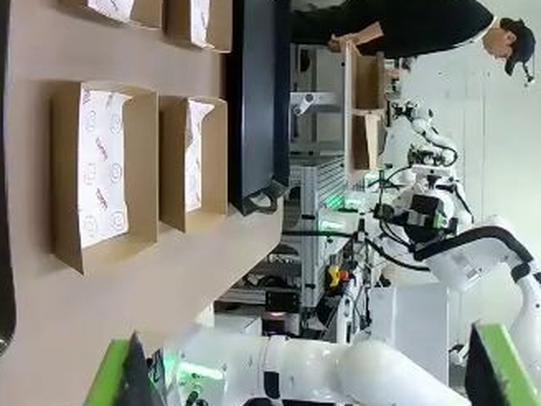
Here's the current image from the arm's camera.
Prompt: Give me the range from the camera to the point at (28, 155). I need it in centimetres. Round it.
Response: about 41 centimetres

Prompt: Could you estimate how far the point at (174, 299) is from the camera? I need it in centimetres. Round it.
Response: about 69 centimetres

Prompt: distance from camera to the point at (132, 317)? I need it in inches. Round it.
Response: about 23 inches

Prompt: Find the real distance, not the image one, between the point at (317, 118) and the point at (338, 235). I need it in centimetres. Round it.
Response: about 65 centimetres

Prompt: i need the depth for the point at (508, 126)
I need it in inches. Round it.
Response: about 174 inches

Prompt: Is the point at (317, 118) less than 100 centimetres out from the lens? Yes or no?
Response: no

